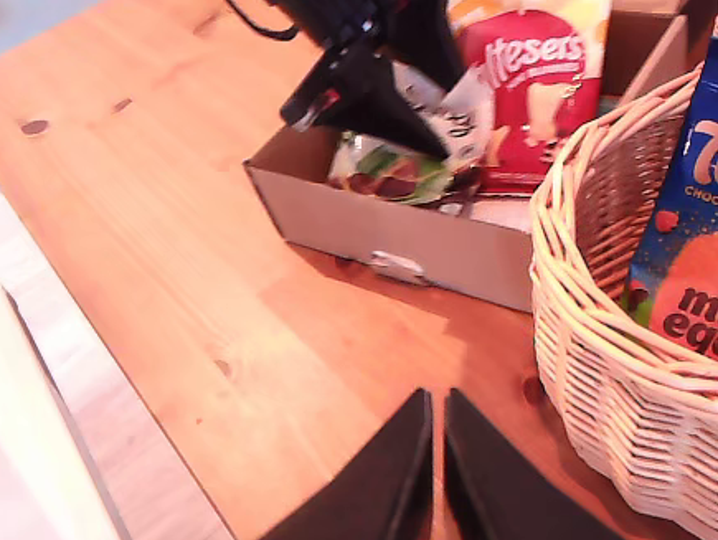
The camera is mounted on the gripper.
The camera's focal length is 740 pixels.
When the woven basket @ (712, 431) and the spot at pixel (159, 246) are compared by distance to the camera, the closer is the woven basket @ (712, 431).
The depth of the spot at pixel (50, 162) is 65 centimeters.
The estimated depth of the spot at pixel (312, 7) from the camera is 40 centimeters.
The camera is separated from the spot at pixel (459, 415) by 12 centimeters.
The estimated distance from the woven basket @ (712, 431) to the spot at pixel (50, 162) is 58 centimeters.
